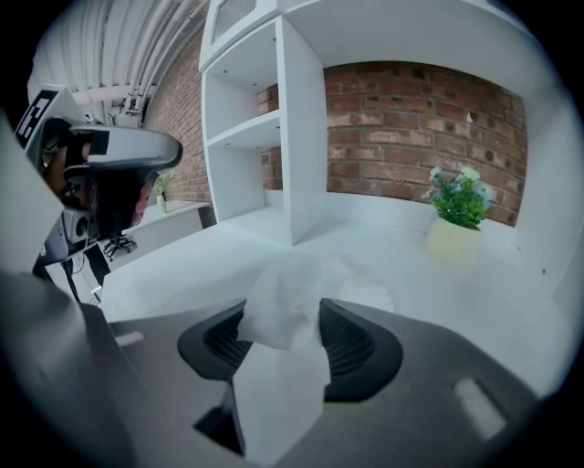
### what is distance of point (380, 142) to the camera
34.6 centimetres

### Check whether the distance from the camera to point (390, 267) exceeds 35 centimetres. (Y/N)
N

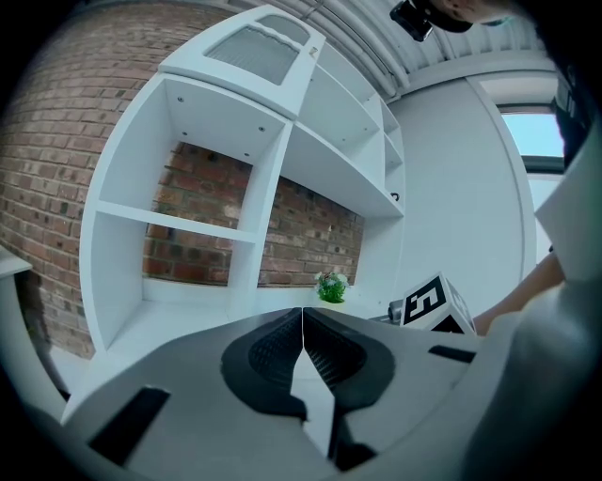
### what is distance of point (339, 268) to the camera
84.0 centimetres

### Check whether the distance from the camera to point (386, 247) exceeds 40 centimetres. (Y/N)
Y

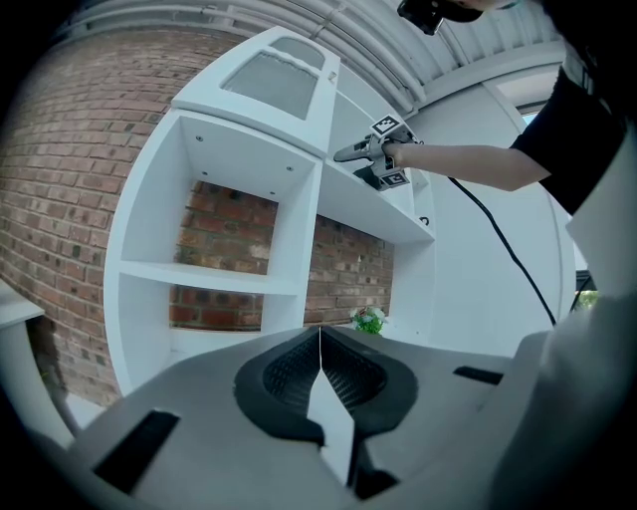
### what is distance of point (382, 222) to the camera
54.2 centimetres

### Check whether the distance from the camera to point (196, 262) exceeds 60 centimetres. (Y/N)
N

